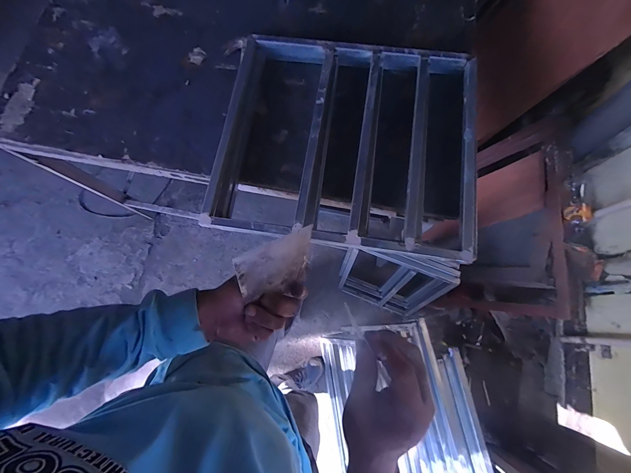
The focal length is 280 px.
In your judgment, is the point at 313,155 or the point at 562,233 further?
the point at 562,233

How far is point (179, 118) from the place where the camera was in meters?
0.714

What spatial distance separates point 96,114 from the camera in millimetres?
734

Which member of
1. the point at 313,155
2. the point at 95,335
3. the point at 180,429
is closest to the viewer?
the point at 180,429

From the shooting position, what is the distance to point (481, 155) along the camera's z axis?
111.0 centimetres

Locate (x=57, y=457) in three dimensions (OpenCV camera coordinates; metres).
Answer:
(-0.168, 0.143, 0.184)

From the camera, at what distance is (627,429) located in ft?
2.277

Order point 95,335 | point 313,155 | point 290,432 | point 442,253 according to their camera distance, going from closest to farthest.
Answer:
point 95,335, point 290,432, point 442,253, point 313,155

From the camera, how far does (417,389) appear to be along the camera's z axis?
24.4cm

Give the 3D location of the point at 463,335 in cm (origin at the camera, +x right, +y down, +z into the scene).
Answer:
(66.9, 44.9, 128.3)

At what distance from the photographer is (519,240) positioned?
94.1cm

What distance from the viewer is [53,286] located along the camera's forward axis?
1421 mm

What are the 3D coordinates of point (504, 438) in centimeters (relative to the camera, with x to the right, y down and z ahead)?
(66.7, 71.2, 100.0)

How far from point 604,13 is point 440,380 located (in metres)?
0.960

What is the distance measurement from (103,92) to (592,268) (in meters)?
1.386

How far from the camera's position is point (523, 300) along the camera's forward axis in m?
0.937

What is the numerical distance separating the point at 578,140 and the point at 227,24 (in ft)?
3.532

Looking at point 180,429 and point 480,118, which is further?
point 480,118

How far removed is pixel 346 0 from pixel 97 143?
2.553 ft

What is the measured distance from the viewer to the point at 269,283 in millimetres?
375

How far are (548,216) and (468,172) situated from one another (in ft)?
1.518

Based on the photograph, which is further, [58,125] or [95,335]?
[58,125]

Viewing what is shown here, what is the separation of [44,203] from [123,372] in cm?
178.6
